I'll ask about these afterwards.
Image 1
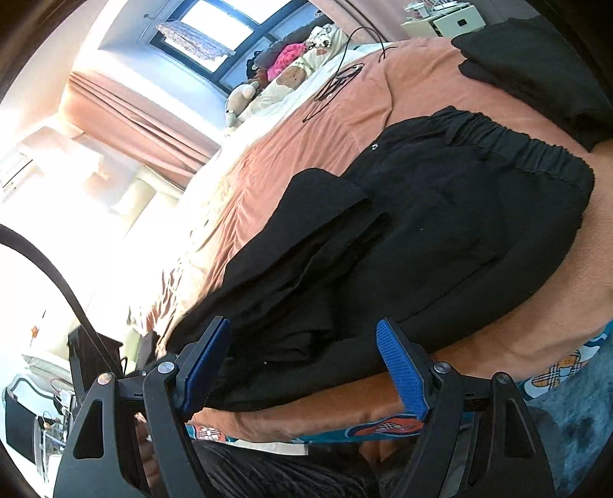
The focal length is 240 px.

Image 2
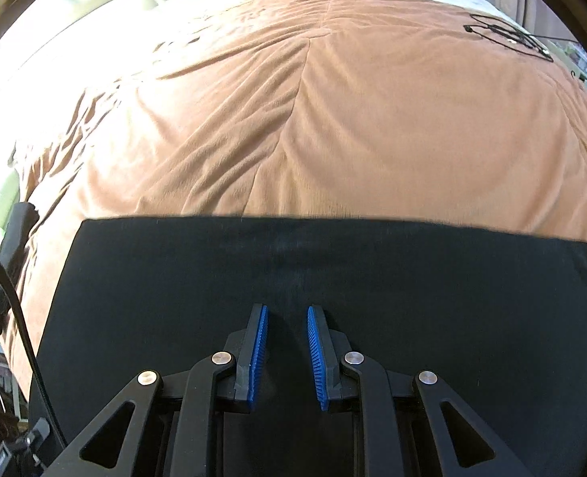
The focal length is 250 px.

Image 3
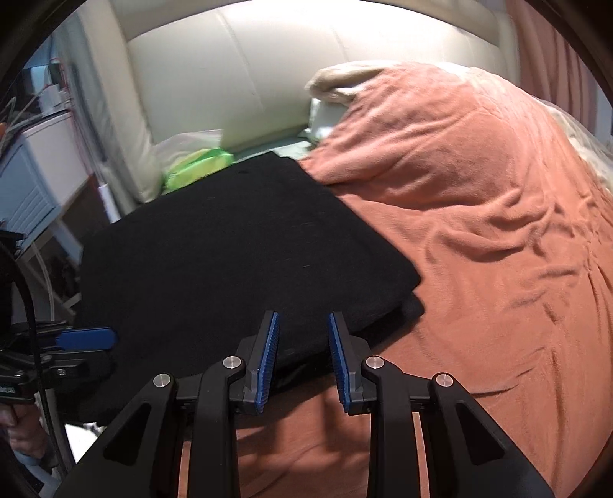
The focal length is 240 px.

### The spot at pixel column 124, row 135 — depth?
About 0.9 ft.

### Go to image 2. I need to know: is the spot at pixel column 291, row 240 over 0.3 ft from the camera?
Yes

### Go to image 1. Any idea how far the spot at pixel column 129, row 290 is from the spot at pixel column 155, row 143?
roughly 3.7 ft

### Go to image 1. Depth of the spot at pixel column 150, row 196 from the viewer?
Estimated at 5.2 ft.

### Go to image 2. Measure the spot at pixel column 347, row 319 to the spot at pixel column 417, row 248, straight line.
About 0.2 ft, straight-line.

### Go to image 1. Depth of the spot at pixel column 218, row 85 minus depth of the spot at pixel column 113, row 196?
2.0 ft more distance.

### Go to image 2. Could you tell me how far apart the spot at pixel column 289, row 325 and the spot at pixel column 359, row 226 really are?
Close to 0.2 ft.

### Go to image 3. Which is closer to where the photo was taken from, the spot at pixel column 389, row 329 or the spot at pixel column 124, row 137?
The spot at pixel column 389, row 329.

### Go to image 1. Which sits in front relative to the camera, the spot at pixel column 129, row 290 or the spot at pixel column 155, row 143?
The spot at pixel column 129, row 290 sits closer.

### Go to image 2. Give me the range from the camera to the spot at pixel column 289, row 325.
About 0.4 ft from the camera.

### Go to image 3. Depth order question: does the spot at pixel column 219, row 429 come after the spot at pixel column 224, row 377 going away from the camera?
No

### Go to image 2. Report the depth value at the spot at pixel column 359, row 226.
It's 0.5 ft away.

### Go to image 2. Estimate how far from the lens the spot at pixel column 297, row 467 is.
The spot at pixel column 297, row 467 sits about 0.3 ft away.

